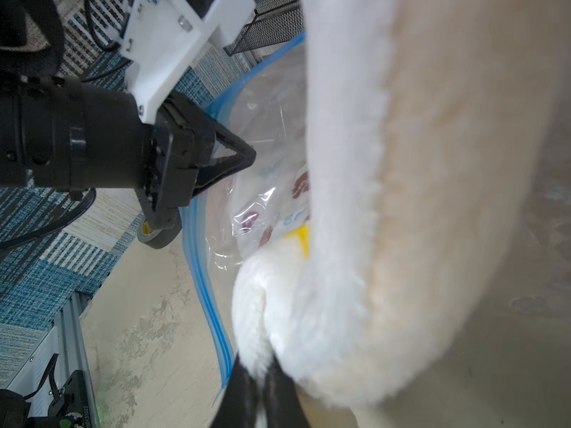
The distance from the camera to the point at (26, 43) is 91mm.
The straight-line distance between the point at (203, 325) and the point at (490, 368) is 287mm.
Depth comparison of the point at (203, 368) and the point at (272, 370): the farther is the point at (203, 368).
The point at (108, 30) appears at a camera distance of 442mm.
The camera sees the point at (33, 322) at a depth of 484mm.
The vector from the point at (272, 370) to the point at (108, 30) has a length of 643mm.
